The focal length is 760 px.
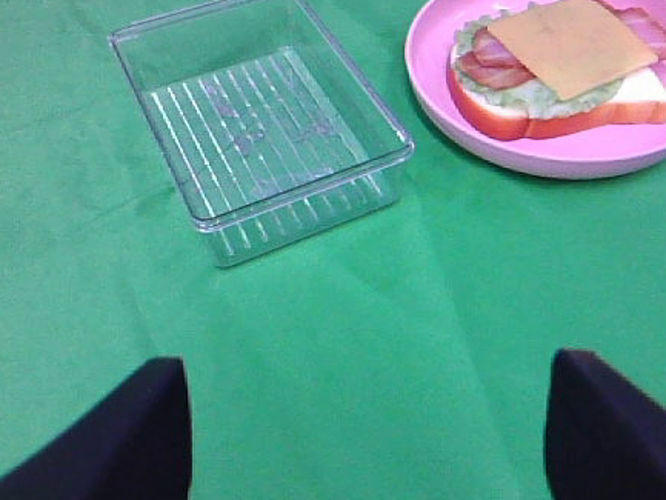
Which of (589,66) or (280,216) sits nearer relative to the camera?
(280,216)

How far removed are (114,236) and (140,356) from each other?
87 mm

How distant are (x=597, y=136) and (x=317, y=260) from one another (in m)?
0.205

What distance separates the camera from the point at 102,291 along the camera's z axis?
43.8 cm

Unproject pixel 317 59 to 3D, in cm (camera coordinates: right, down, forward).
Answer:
(-1.1, -13.3, 52.2)

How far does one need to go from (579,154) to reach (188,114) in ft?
0.864

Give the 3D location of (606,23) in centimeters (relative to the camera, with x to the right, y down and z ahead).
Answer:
(19.0, -15.7, 51.5)

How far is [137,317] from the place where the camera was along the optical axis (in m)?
0.426

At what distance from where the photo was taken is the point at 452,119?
471 millimetres

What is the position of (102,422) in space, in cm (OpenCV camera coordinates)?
(-2.8, 2.1, 9.7)

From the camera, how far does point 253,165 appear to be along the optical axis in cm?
49.1

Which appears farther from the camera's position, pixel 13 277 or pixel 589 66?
pixel 589 66

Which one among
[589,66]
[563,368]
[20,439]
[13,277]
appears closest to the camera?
[563,368]

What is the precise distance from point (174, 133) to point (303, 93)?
0.094 metres

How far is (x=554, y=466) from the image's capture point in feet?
0.385

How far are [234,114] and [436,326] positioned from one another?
213 mm

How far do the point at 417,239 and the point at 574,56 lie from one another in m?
0.174

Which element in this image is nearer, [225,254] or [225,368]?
[225,368]

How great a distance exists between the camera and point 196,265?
44.6cm

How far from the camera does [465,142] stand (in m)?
0.475

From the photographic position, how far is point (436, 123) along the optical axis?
0.488m

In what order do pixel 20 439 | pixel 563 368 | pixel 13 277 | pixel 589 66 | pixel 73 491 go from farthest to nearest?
pixel 589 66 → pixel 13 277 → pixel 20 439 → pixel 563 368 → pixel 73 491

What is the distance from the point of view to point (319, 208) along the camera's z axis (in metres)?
0.439
